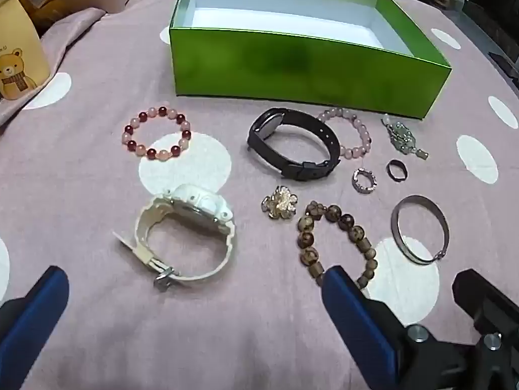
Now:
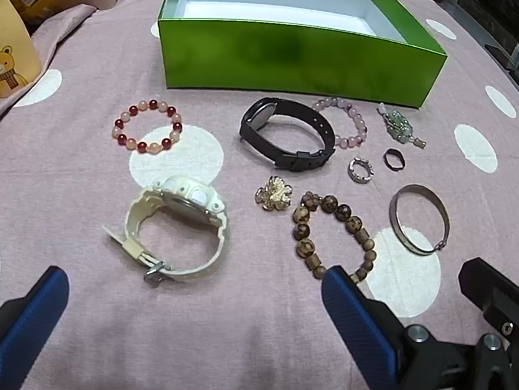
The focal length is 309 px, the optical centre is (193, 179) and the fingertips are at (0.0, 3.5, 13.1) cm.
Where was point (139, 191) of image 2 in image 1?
[149, 198]
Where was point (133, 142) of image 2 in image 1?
[143, 148]
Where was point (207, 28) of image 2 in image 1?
[216, 37]
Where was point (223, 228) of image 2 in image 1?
[231, 236]
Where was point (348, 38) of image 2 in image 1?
[353, 50]
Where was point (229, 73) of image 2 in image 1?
[237, 82]
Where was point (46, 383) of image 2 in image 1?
[52, 384]
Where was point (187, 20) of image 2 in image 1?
[197, 29]
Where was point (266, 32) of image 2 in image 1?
[274, 43]
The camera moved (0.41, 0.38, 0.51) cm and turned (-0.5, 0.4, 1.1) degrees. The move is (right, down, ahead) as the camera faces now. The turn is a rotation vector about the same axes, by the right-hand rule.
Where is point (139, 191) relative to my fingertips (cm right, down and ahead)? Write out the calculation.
Same point in image 1: (149, 198)
Lens distortion: small
Corrected for the turn = (149, 198) rotated by (0.5, -0.4, -1.1) degrees = (147, 196)
Disparity in x = 147 − 139 = 8 px, too small to triangulate
Depth by eye ≈ 22.1 cm
Right of the camera = (x − centre x) × depth ÷ focal length = (139 − 193) × 22.1 ÷ 309 = -3.9 cm
Down from the camera = (y − centre y) × depth ÷ focal length = (191 − 179) × 22.1 ÷ 309 = 0.9 cm
From the fingertips = (right, down, depth) − fingertips = (-3.9, 0.9, 22.1) − (0.0, 3.5, 13.1) = (-3.9, -2.6, 9.0) cm
Would closing now pinch that exact spot? no
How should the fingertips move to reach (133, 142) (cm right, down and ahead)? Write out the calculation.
Same point in image 1: (143, 148)
Lens distortion: small
Corrected for the turn = (143, 148) rotated by (0.5, -0.4, -1.1) degrees = (140, 146)
Disparity in x = 140 − 133 = 7 px, too small to triangulate
Depth by eye ≈ 24.1 cm
Right of the camera = (x − centre x) × depth ÷ focal length = (133 − 193) × 24.1 ÷ 309 = -4.7 cm
Down from the camera = (y − centre y) × depth ÷ focal length = (142 − 179) × 24.1 ÷ 309 = -2.9 cm
From the fingertips = (right, down, depth) − fingertips = (-4.7, -2.9, 24.1) − (0.0, 3.5, 13.1) = (-4.7, -6.4, 11.0) cm
Would closing now pinch that exact spot? no
